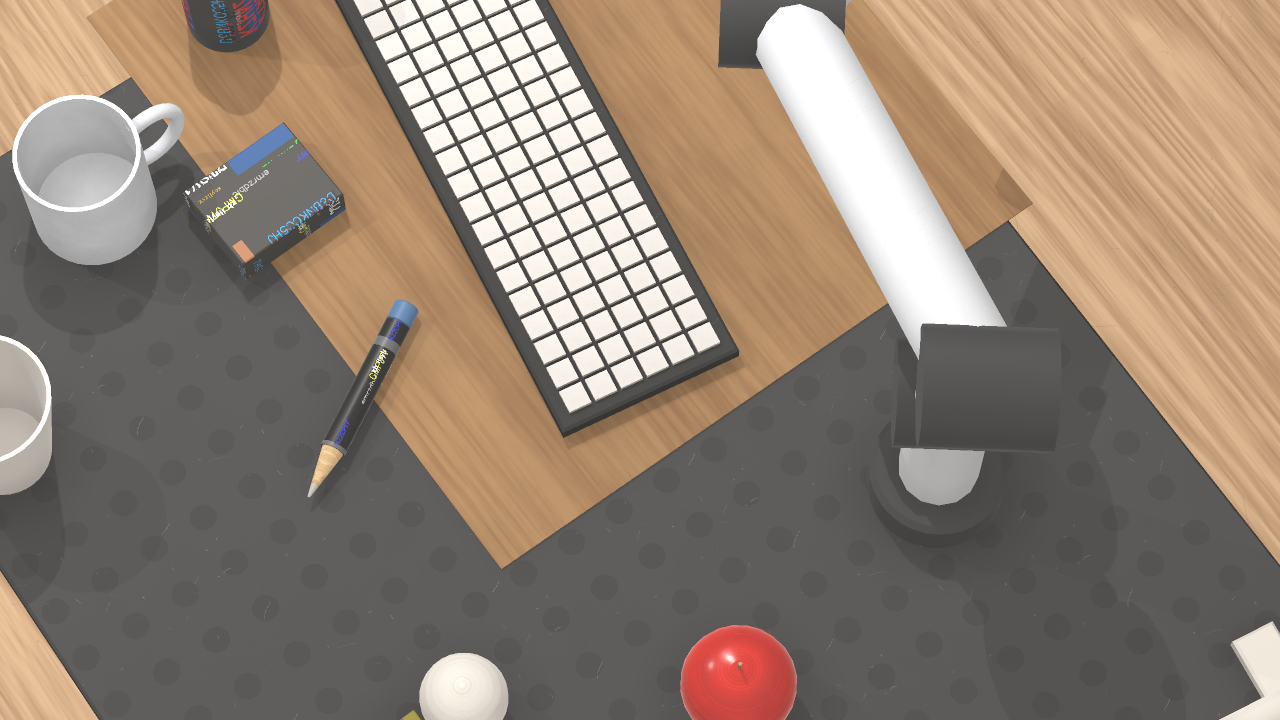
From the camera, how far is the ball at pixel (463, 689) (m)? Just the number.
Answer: 2.40
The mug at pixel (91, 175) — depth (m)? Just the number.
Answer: 2.58
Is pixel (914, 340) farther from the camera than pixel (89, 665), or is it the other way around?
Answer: pixel (89, 665)
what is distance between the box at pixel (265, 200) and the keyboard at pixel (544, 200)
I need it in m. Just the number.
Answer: 0.19
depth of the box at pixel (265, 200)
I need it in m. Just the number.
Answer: 2.55
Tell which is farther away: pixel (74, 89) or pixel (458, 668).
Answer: pixel (74, 89)
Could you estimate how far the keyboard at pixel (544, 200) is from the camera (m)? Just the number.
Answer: 2.56
